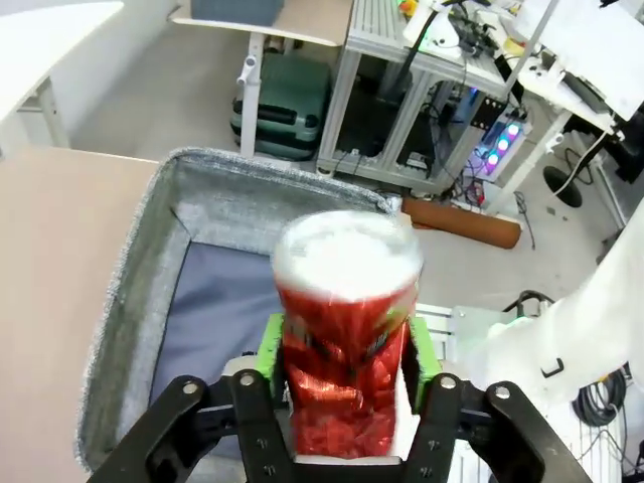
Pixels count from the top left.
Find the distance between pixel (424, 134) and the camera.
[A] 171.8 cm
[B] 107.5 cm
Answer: A
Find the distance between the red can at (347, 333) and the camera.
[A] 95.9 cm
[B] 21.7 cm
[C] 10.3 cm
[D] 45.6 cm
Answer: C
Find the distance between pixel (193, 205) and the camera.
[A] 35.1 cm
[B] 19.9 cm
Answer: A
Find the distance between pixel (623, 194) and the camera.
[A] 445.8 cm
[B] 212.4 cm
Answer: B
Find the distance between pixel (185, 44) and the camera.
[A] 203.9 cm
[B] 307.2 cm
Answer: A
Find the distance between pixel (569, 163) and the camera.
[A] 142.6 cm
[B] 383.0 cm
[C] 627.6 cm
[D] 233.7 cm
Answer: D
